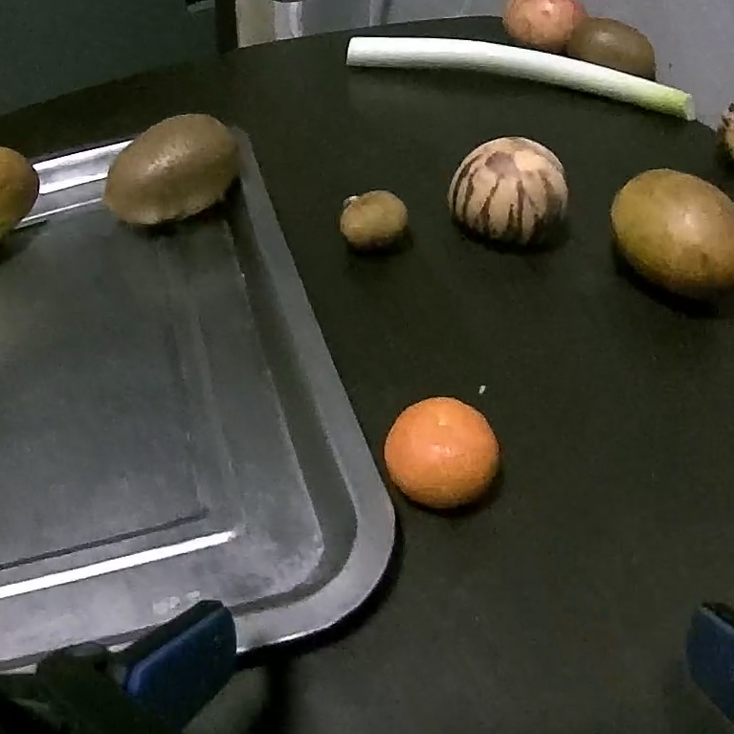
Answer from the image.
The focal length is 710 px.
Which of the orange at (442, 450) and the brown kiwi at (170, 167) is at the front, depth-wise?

orange

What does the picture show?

A dark table holds a metal tray, an orange citrus fruit, a striped round fruit, several brownish fruits and a long white-green stalk, with blue gripper fingers at the bottom edge.

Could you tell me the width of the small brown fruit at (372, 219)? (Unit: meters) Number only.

0.031

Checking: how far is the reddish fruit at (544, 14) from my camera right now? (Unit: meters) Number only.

0.471

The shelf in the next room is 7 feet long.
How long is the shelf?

The shelf is 7 feet long.

